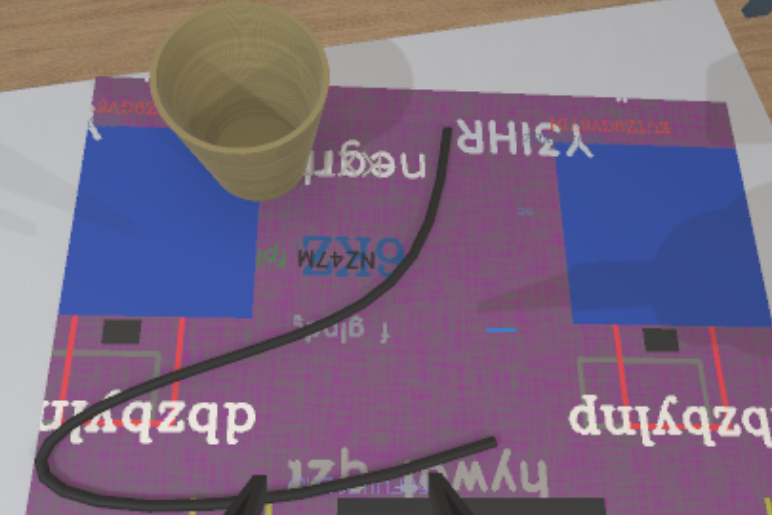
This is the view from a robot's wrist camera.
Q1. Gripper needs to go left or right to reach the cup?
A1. left

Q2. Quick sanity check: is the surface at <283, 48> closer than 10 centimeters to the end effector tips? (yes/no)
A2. no

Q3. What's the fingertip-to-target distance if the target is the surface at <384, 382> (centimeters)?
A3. 15.7 centimeters

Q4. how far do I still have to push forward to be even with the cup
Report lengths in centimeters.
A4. 19.8 centimeters

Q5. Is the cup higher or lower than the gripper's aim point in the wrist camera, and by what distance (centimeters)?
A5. 13.7 centimeters up

